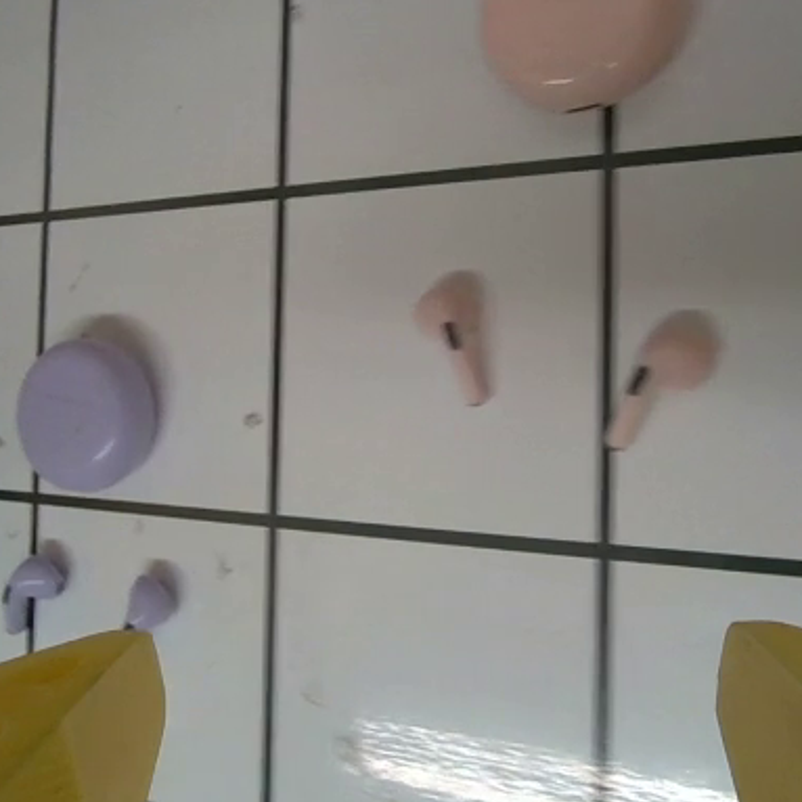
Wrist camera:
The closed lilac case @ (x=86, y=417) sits 197 millimetres from the gripper's fingertips.
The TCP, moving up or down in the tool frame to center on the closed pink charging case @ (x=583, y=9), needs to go 60 millimetres up.
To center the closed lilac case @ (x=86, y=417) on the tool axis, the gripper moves 107 millimetres to the left and 57 millimetres down.
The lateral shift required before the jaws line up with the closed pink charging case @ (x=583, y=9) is 36 millimetres to the right.
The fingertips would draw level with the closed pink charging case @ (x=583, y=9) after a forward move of 147 millimetres.
